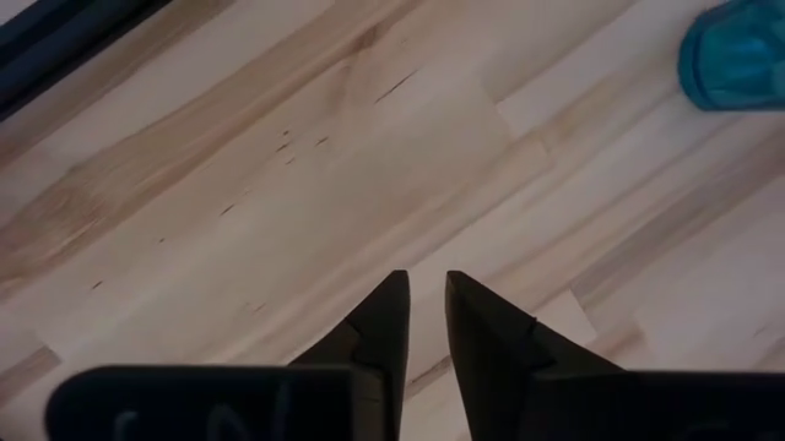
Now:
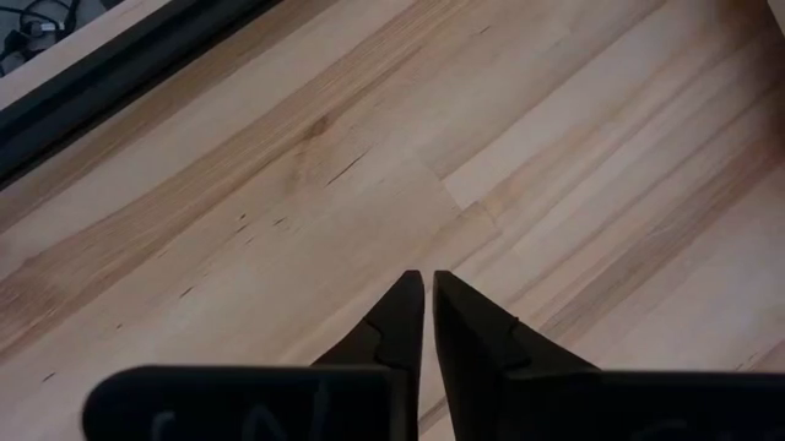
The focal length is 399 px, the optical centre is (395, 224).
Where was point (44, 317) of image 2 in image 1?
[91, 226]
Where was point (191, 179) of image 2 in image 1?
[234, 90]
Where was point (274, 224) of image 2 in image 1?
[318, 143]
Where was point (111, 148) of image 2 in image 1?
[151, 53]
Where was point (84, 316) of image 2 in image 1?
[128, 228]
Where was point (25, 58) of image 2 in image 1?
out of view
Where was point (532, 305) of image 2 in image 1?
[582, 244]
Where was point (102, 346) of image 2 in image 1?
[146, 258]
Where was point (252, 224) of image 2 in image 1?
[295, 142]
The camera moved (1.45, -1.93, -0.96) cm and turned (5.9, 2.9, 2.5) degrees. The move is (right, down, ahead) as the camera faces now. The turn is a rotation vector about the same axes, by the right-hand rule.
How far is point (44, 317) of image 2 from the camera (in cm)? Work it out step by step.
In image 1: (91, 226)
Lens distortion: small
With the camera's turn undone = (91, 226) rotated by (-5.9, -2.9, -2.5) degrees = (57, 283)
Parallax in y = 283 - 317 = -34 px
Pixels from centre = 283 - 224 = 59 px
Depth = (focal length * move down - pixels from centre * move ahead) / parallax = (399 * (-1.93) - 59 * (-0.96)) / (-34) = (-770.07 - (-56.64)) / (-34) = -713.43 / (-34) = 21.0 cm
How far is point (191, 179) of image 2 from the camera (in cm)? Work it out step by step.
In image 1: (234, 90)
Lens distortion: small
With the camera's turn undone = (234, 90) rotated by (-5.9, -2.9, -2.5) degrees = (210, 139)
Parallax in y = 139 - 179 = -40 px
Pixels from centre = 139 - 224 = -85 px
Depth = (focal length * move down - pixels from centre * move ahead) / parallax = (399 * (-1.93) - (-85) * (-0.96)) / (-40) = (-770.07 - 81.6) / (-40) = -851.67 / (-40) = 21.3 cm
